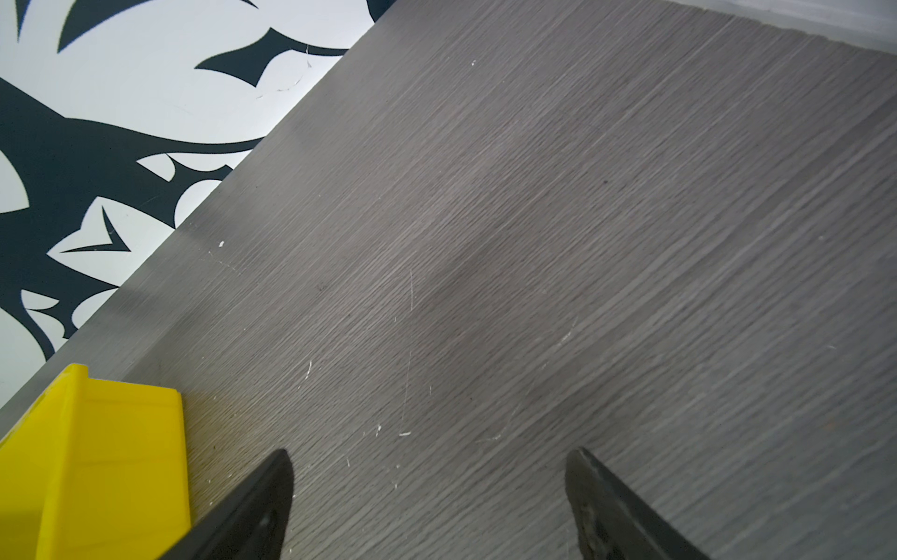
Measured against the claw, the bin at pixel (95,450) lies left.
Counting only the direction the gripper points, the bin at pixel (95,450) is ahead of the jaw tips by 0.069 m.
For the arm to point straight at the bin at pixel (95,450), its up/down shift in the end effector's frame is 0.089 m down.
